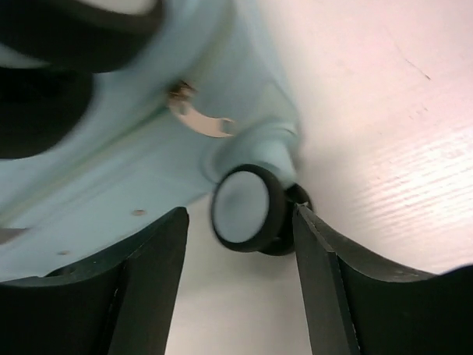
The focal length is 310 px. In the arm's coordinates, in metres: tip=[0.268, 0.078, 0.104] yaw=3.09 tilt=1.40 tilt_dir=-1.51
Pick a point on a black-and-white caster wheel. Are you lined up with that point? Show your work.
Black-and-white caster wheel: pixel (243, 209)
Where the gripper would land, going straight down: (272, 229)
Offset right in the picture: about -0.018 m
Offset up in the picture: about 0.014 m
Picture right, in the arm's axes = (cos(yaw), sin(yaw)) = (cos(3.09), sin(3.09)) = (-0.999, 0.052)
Picture up, in the arm's axes = (-sin(yaw), cos(yaw)) = (-0.052, -0.999)
Move = offset right * picture right + offset up * picture up = -0.018 * (-0.999, 0.052) + 0.014 * (-0.052, -0.999) = (0.017, -0.015) m
Goal = tip + move = (0.268, 0.078) + (0.017, -0.015) = (0.285, 0.063) m
Length of the move = sqrt(0.017^2 + (-0.015)^2) = 0.023 m
Lined up (within 0.02 m)? 0.023 >= 0.02, so no
